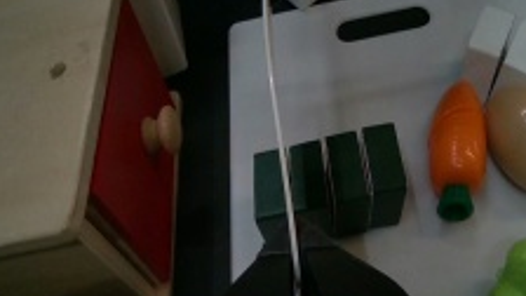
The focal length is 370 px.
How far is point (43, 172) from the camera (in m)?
0.155
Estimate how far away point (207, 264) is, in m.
0.237
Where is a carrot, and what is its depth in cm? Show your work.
Position in the image: (456, 137)
Opposite edges: (430, 150), (484, 150)
Size in the image = 484 - 430 = 54 px
Real size: about 2.9 cm
Depth = focal length * real size / size in the image = 370 * 2.9 / 54 = 19.9 cm
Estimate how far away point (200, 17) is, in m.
0.337
